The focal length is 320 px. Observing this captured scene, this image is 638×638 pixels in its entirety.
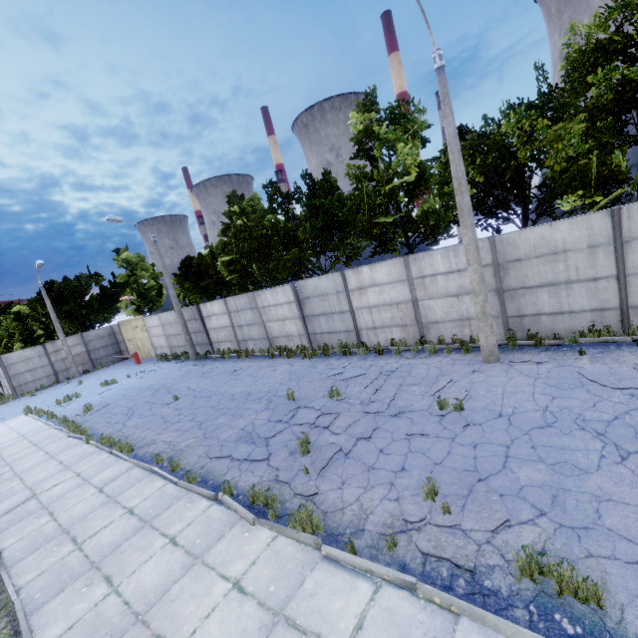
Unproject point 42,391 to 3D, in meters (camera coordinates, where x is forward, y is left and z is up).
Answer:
(26.72, 23.17, -6.05)

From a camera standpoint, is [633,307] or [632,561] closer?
[632,561]

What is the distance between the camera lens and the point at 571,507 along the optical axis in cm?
463

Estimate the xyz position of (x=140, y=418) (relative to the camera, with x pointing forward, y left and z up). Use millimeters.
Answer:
(13500, 7573, -4198)

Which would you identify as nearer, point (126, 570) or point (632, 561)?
point (632, 561)

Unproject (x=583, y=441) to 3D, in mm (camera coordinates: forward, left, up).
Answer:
(5828, -4836, -2231)

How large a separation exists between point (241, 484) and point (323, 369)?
22.4ft

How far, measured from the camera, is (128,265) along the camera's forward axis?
1352 inches

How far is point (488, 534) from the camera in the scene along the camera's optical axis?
456 centimetres

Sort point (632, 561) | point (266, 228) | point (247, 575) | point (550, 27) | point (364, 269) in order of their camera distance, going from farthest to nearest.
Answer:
point (550, 27) > point (266, 228) > point (364, 269) > point (247, 575) > point (632, 561)

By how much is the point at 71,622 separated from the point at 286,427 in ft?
17.8

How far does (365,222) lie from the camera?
15.3 meters

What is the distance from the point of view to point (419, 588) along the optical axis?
3990 mm

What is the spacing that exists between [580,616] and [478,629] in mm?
1074

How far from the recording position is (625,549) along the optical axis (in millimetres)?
3924

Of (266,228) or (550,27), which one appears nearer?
(266,228)

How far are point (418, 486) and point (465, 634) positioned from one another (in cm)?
199

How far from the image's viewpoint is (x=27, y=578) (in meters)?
6.06

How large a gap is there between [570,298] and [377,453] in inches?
311

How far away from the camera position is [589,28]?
35.8ft

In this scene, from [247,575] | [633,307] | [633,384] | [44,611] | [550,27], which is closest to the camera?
[247,575]

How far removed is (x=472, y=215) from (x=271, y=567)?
9571 millimetres

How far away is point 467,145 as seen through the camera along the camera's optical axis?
1362cm
